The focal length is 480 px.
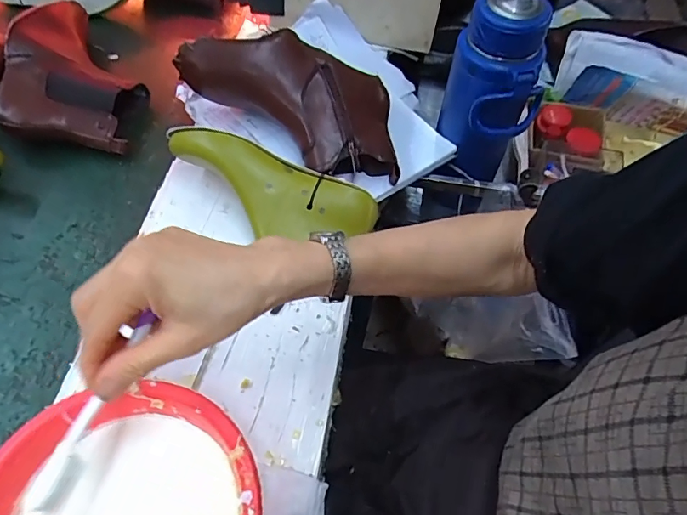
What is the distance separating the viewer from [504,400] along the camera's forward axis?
459 millimetres

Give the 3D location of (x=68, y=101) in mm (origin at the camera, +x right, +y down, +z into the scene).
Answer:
(-352, -200, 611)

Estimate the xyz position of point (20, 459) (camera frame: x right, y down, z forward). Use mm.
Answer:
(-231, 145, 342)

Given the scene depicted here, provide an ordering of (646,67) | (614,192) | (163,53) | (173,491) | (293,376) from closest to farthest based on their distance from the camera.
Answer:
(614,192) < (173,491) < (293,376) < (646,67) < (163,53)

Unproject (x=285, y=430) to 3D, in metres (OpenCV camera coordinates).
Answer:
(-0.053, 0.156, 0.432)

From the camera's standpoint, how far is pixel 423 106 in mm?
839

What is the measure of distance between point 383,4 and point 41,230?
0.538 metres

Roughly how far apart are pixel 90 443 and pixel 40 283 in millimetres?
227

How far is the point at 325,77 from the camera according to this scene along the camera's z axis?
560mm

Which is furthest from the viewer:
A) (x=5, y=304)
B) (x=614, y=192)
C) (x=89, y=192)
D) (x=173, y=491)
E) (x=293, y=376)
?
(x=89, y=192)

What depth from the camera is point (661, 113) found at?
2.213 ft

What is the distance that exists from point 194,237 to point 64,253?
1.025 feet

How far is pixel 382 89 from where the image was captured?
61.7 cm

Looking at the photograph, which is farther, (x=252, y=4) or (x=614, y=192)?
(x=252, y=4)

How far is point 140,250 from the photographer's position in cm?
28.2

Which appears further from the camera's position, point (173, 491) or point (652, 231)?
point (173, 491)

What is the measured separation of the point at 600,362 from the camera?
10.90 inches

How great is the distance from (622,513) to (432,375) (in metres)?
0.331

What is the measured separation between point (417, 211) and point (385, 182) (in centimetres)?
14.5

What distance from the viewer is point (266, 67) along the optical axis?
1.796 ft

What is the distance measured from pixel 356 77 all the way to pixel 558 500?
49.4cm

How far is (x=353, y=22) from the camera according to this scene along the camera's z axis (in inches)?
28.11
